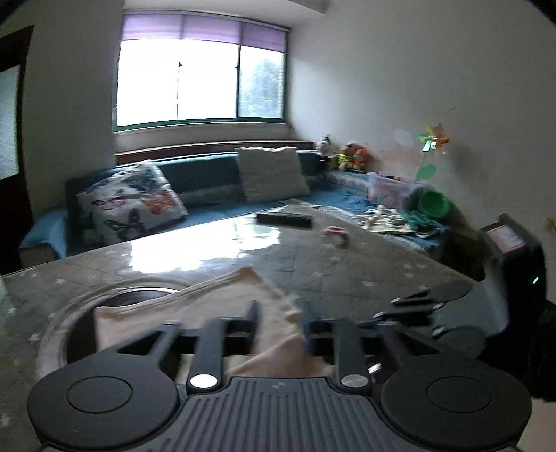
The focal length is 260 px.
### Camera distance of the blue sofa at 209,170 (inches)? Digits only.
76

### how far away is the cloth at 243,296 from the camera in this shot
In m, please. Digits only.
0.40

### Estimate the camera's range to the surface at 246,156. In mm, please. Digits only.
2008

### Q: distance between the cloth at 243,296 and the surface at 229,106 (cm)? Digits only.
283

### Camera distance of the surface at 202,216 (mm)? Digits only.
1701

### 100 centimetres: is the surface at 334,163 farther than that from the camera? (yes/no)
yes

